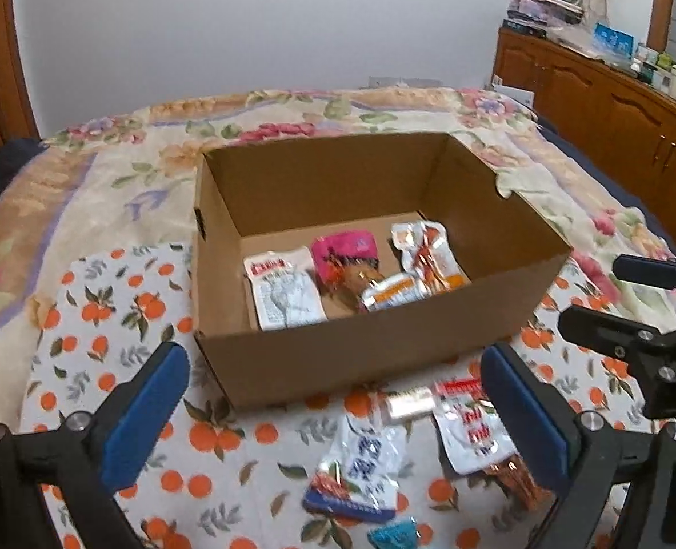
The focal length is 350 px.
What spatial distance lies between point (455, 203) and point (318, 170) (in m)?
0.175

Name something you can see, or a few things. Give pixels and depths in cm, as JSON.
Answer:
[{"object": "open cardboard box", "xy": [339, 369], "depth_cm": 26.4}, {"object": "white-blue packet", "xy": [362, 460], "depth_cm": 24.2}, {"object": "long wooden cabinet", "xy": [625, 123], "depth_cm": 95.8}, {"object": "orange-print cloth", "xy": [122, 312], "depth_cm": 34.0}]

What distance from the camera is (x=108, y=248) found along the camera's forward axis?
0.430 meters

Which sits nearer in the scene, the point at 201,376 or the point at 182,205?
the point at 201,376

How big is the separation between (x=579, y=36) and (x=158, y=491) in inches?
78.38

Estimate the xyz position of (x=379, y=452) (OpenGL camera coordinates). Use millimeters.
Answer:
(32, -141, -250)

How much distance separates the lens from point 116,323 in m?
0.328

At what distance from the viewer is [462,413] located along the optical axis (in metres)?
0.284

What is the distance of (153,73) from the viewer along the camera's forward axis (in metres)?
1.292

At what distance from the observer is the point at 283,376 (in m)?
0.248

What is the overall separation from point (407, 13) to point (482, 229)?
1.610 meters

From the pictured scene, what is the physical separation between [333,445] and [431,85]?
194.1 cm

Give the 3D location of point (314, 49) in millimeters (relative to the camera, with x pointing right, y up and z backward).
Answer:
(-116, 1076, -1438)

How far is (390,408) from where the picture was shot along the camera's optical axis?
28.0cm

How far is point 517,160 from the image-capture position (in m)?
0.706

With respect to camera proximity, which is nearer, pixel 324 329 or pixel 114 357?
pixel 324 329

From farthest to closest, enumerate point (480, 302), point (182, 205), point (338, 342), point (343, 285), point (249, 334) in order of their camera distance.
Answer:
point (182, 205), point (343, 285), point (480, 302), point (338, 342), point (249, 334)

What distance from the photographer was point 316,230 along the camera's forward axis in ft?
1.481
